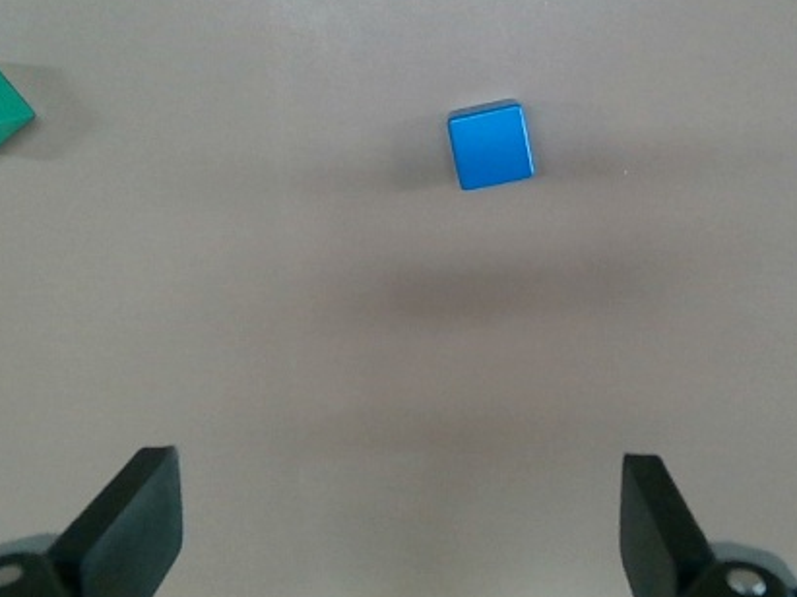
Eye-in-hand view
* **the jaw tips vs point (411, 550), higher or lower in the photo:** higher
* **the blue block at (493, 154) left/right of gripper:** right
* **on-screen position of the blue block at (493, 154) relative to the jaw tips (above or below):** above
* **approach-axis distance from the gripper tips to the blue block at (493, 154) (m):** 0.338
